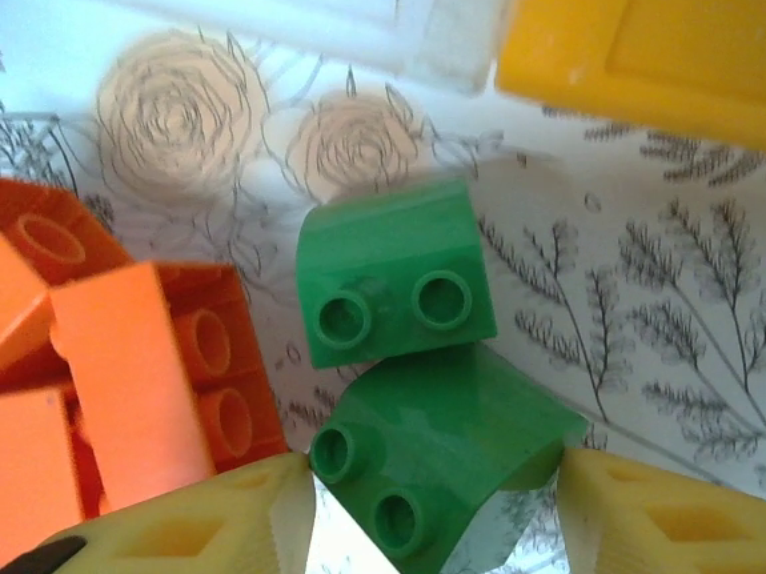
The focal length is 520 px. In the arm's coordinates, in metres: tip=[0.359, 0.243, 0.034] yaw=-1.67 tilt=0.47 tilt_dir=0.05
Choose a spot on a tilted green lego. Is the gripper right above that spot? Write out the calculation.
Tilted green lego: pixel (440, 465)
Spot straight below the gripper: (436, 476)
Gap right in the picture ≈ 0.001 m
Gap up in the picture ≈ 0.006 m
Picture right, in the arm's axes = (cos(yaw), sin(yaw)) = (cos(-1.67), sin(-1.67)) = (-0.099, -0.995)
Picture up, in the arm's axes = (-sin(yaw), cos(yaw)) = (0.995, -0.099)
Move = gap right × picture right + gap up × picture up = 0.001 × (-0.099, -0.995) + 0.006 × (0.995, -0.099) = (0.006, -0.002) m
Goal = tip + move = (0.359, 0.243) + (0.006, -0.002) = (0.365, 0.241) m
Distance to move = √(0.006² + (-0.002)²) = 0.006 m
Lined up (within 0.02 m)? 0.006 < 0.02, so yes
